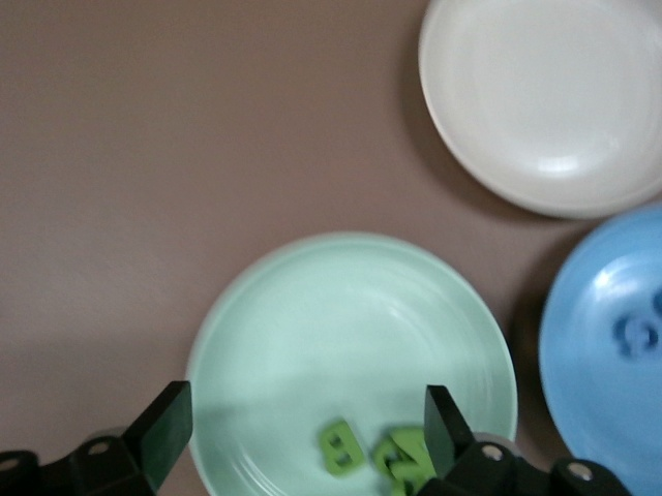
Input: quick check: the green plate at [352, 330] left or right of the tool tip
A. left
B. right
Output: B
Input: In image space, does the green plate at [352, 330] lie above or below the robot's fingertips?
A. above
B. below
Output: A
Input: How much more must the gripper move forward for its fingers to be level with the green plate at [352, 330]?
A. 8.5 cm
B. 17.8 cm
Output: A
